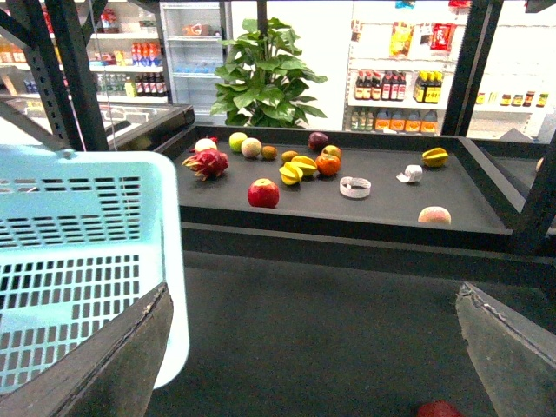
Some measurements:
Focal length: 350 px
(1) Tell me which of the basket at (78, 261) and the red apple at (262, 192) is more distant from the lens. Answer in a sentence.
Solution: Of the basket at (78, 261) and the red apple at (262, 192), the camera is farther from the red apple.
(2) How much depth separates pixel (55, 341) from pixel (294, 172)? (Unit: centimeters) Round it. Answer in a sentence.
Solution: The depth of pixel (294, 172) exceeds that of pixel (55, 341) by 69 cm.
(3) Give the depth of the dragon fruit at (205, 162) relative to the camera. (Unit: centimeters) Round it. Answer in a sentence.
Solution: The distance from the camera to the dragon fruit at (205, 162) is 115 cm.
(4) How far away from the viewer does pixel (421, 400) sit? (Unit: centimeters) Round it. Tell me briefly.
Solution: Pixel (421, 400) appears at a camera distance of 54 cm.
